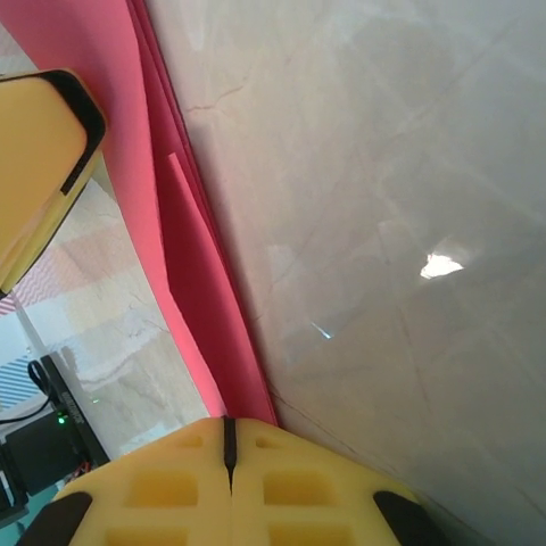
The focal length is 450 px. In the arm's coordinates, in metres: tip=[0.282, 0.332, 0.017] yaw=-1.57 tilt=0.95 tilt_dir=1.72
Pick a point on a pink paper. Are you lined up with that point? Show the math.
Pink paper: pixel (101, 39)
Where the gripper would land if lowered straight down: (260, 424)
Offset right in the picture ≈ -0.040 m
Offset up in the picture ≈ 0.072 m
Picture right, in the arm's axes = (cos(yaw), sin(yaw)) = (cos(-1.57), sin(-1.57)) = (0.001, -1.000)
Picture up, in the arm's axes = (-sin(yaw), cos(yaw)) = (1.000, 0.001)
Move = offset right × picture right + offset up × picture up = -0.040 × (0.001, -1.000) + 0.072 × (1.000, 0.001) = (0.072, 0.040) m
New position = tip + move = (0.282, 0.332) + (0.072, 0.040) = (0.354, 0.372) m
Length of the move = √(0.072² + 0.040²) = 0.082 m
Lined up (within 0.02 m)? 0.082 ≥ 0.02, so no
